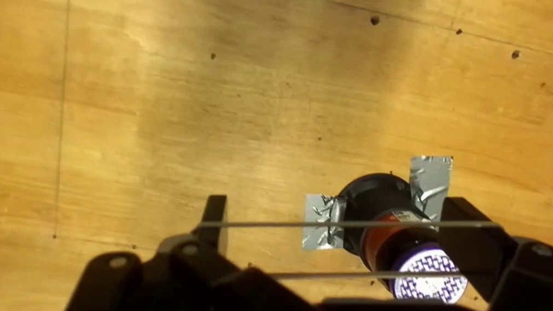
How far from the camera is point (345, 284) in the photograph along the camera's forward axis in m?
0.490

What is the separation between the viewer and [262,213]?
45.4cm

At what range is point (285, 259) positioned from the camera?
1.551 ft

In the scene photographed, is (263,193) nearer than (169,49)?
No

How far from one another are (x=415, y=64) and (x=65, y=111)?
36.5cm

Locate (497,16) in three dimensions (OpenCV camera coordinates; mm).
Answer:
(226, -143, 423)

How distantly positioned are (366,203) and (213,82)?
0.670ft

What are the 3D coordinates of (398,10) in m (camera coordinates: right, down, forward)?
(0.123, -0.147, 0.410)

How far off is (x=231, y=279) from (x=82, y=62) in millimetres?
369

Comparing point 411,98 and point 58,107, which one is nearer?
point 58,107

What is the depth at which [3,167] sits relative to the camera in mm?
411

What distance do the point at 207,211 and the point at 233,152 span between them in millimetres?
292

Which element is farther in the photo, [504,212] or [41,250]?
[504,212]

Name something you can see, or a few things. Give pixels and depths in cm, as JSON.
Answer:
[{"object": "purple-and-white lid", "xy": [430, 286], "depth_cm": 34.0}, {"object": "small cylindrical jar", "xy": [392, 248], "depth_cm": 35.1}]

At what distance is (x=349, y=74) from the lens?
1.387 feet

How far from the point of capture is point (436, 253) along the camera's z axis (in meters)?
0.331

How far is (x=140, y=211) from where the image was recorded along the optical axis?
1.439ft

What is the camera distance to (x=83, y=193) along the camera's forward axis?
1.402ft
